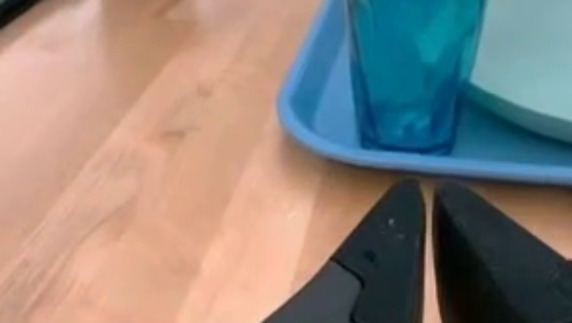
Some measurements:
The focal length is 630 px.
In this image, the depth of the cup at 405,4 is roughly 30.6 centimeters.
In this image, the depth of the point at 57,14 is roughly 56.8 centimeters.
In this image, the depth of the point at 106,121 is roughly 42.9 centimeters.
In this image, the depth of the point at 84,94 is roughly 45.8 centimeters.
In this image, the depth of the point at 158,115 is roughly 43.2 centimeters.
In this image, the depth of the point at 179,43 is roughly 51.6 centimeters.
